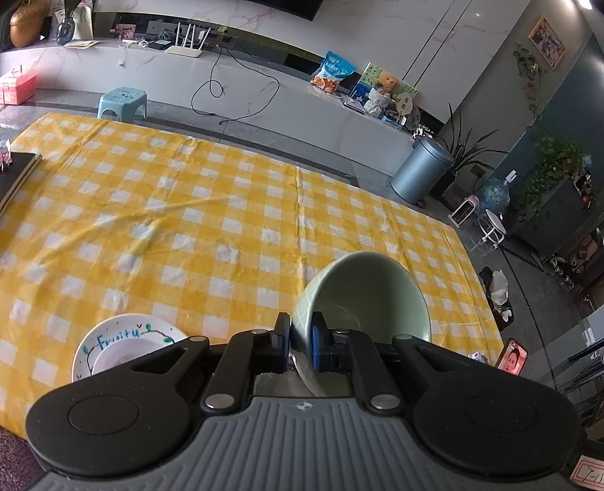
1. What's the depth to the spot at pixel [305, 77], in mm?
1414
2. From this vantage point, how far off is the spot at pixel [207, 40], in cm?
115.0
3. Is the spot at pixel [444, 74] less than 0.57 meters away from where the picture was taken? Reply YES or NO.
NO.
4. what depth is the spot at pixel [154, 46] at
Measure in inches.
40.6
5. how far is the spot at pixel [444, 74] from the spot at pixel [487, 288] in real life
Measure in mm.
1355
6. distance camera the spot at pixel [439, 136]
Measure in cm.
171.6
